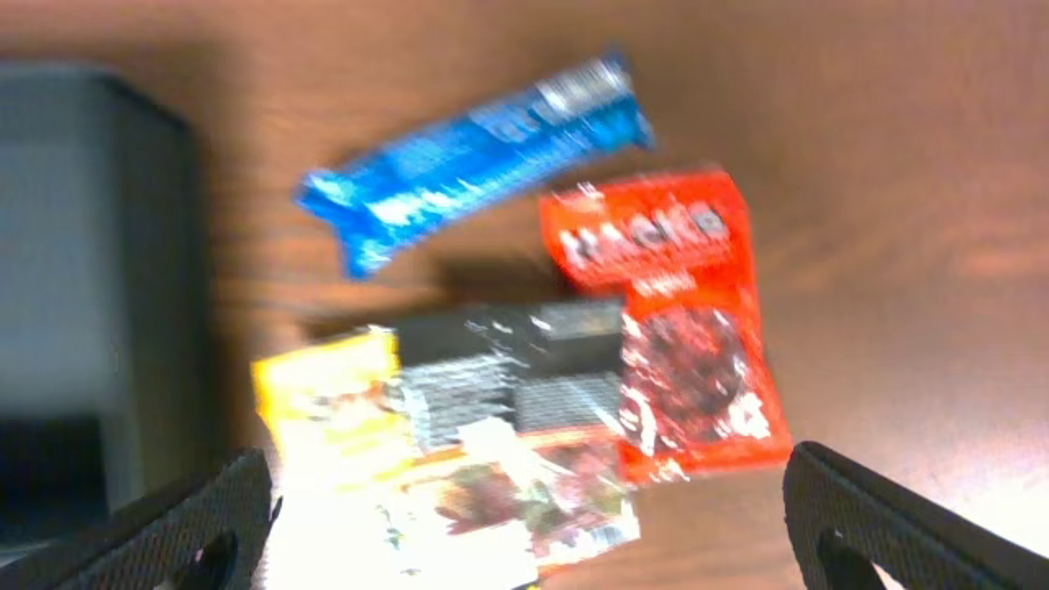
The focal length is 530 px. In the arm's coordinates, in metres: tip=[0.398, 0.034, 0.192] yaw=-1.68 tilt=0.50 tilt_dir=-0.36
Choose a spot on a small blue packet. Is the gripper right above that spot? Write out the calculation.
Small blue packet: at (489, 153)
Where the gripper would land: (475, 385)
Gap right in the image ≈ 0.005 m
Gap up in the image ≈ 0.111 m
Image right, in the arm's axes = (cos(yaw), sin(yaw)) = (cos(-1.68), sin(-1.68)) = (-0.109, -0.994)
Image up, in the arm's axes = (-sin(yaw), cos(yaw)) = (0.994, -0.109)
Move = gap right × image right + gap up × image up = 0.005 × (-0.109, -0.994) + 0.111 × (0.994, -0.109) = (0.110, -0.017) m
New position = tip + move = (0.398, 0.034) + (0.110, -0.017) = (0.508, 0.017) m
Length of the move = √(0.110² + (-0.017)²) = 0.111 m
Lined up (within 0.02 m)? 0.111 ≥ 0.02, so no
